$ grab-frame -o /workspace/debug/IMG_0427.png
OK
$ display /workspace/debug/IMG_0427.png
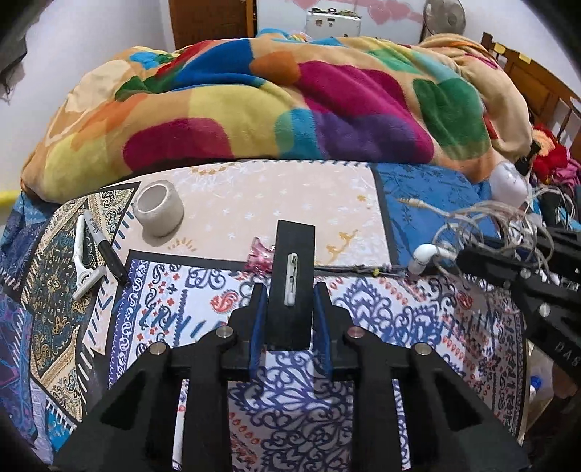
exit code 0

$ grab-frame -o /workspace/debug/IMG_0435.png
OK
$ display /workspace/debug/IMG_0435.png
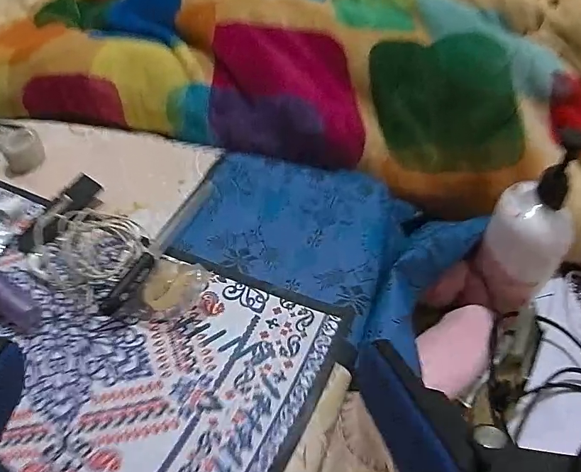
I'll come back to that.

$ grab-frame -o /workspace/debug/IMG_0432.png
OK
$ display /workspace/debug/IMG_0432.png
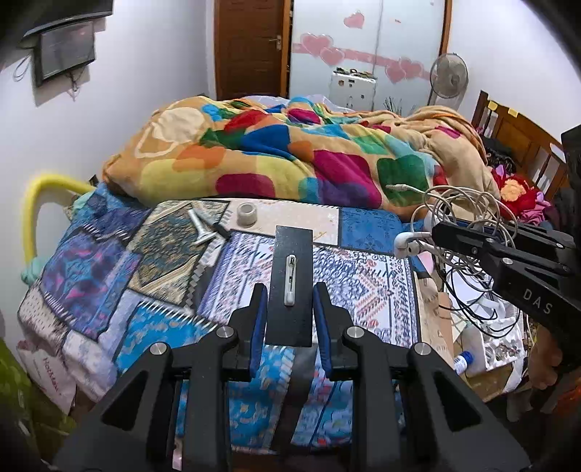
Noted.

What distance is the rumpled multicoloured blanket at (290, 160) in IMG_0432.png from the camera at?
Approx. 50.9 centimetres
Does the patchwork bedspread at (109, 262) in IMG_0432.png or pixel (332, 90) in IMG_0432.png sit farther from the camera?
Pixel (332, 90) in IMG_0432.png
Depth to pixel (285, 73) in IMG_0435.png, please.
Approx. 37.5 centimetres
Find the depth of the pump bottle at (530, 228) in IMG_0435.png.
Approx. 28.5 centimetres
